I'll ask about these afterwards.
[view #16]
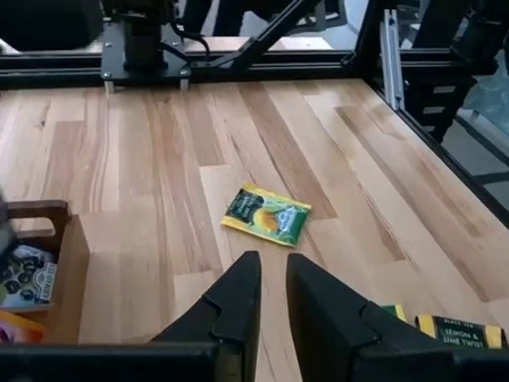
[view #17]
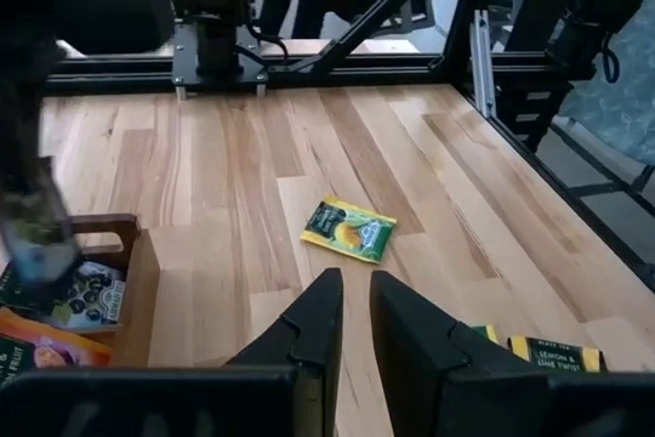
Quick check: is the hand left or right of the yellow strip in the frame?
Left.
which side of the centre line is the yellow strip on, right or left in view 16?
Right.
